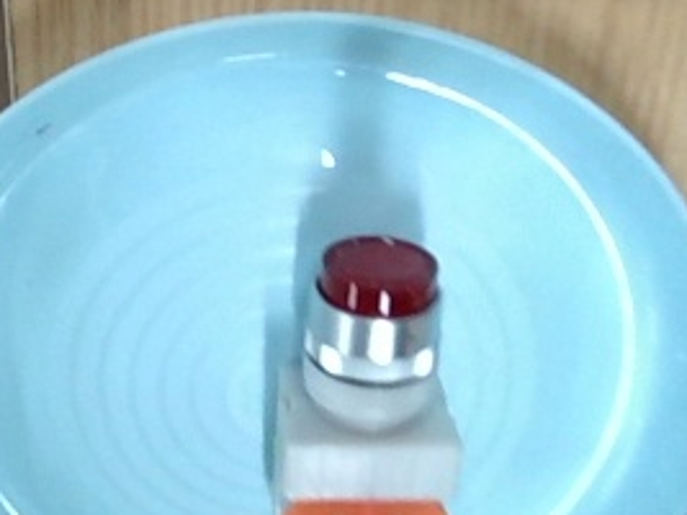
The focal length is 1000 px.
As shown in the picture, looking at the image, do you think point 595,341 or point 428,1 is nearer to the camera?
point 428,1

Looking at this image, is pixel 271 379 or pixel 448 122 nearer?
pixel 448 122

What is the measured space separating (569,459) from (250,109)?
119 millimetres

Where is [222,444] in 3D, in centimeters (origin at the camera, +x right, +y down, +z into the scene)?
(-3.0, 4.6, 24.2)

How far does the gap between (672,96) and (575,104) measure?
0.034 m

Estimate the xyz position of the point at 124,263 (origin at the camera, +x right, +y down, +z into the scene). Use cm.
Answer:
(-4.9, 0.1, 21.9)

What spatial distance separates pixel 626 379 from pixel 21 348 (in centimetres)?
14.0

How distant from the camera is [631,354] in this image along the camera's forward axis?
0.770ft

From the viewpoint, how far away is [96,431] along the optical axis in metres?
0.237

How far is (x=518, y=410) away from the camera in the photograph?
0.245m

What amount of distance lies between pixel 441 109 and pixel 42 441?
0.122 meters

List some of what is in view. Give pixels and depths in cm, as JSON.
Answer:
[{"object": "plate", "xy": [96, 392], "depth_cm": 23.2}, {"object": "button", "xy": [371, 392], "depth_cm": 20.4}]

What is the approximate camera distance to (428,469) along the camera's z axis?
21.0 centimetres

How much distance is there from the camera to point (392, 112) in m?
0.205

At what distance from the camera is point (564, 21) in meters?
0.206

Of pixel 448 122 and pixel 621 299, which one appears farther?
pixel 621 299

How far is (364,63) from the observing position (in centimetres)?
19.8

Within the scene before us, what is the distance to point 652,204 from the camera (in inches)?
8.15
